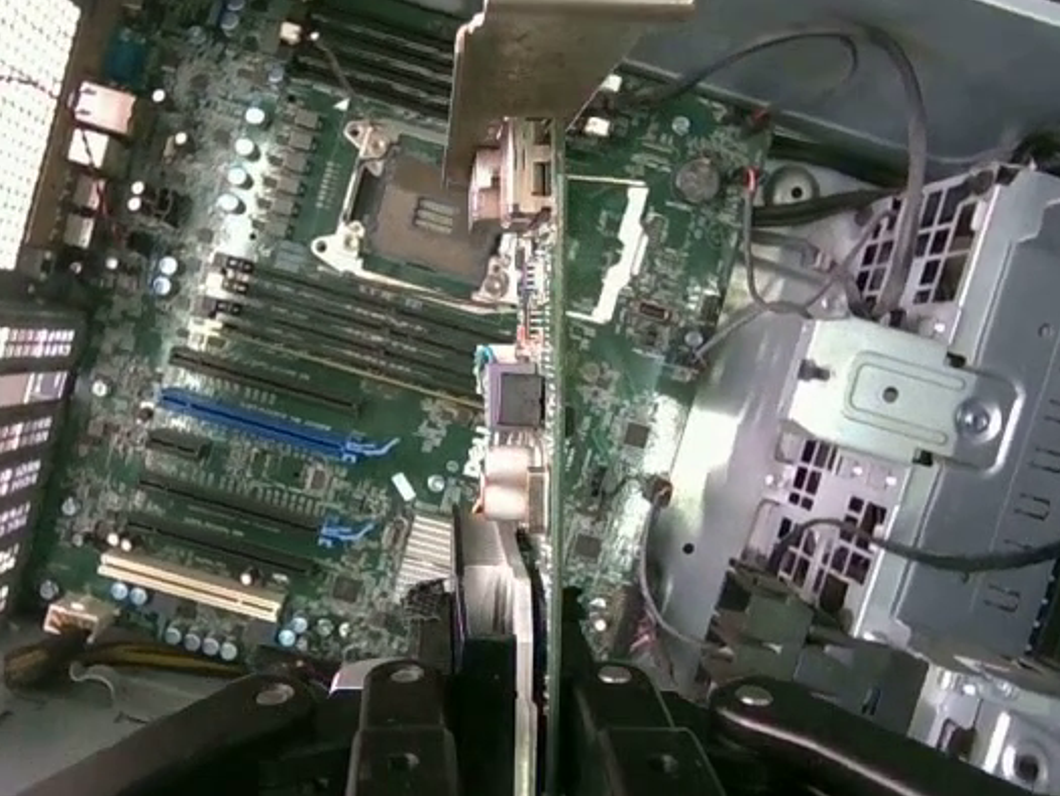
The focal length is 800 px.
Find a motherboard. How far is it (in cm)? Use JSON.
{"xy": [301, 304], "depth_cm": 37.0}
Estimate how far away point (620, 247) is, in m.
0.377
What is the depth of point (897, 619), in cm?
30.9
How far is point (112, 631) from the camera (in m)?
0.379
